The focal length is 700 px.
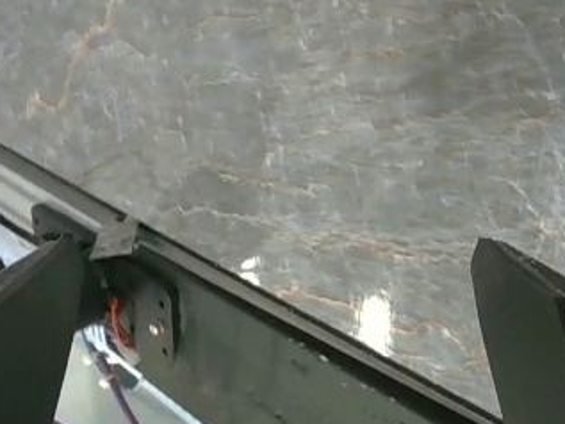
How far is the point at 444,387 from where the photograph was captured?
1.128ft

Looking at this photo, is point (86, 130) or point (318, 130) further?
point (86, 130)

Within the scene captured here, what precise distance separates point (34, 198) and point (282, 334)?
30.8 cm

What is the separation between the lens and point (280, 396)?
0.441 meters

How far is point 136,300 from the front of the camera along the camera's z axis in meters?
0.525

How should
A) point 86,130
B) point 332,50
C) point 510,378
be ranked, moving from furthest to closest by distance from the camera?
point 86,130 → point 332,50 → point 510,378

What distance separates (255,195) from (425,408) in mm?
146

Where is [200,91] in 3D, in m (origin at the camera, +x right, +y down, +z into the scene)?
(-0.048, -0.071, 0.407)

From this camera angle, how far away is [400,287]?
34.4cm

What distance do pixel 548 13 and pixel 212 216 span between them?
0.246 meters

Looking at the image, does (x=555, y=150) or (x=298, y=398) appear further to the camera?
(x=298, y=398)

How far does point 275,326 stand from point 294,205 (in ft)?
0.288

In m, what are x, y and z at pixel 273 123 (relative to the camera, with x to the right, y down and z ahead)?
(-0.005, -0.048, 0.371)

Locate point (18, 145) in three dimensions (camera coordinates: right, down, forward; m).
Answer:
(-0.235, -0.060, 0.618)

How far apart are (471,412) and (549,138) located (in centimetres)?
14.5

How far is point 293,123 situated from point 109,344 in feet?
1.050

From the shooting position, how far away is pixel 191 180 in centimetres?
44.2

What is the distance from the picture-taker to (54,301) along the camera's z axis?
13.3 centimetres

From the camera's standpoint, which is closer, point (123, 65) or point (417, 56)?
point (417, 56)

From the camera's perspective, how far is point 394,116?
31.3 centimetres

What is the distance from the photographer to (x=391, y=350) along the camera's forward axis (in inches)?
14.23

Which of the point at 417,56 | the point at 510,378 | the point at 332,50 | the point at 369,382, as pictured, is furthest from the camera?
the point at 369,382

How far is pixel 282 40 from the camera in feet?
1.140
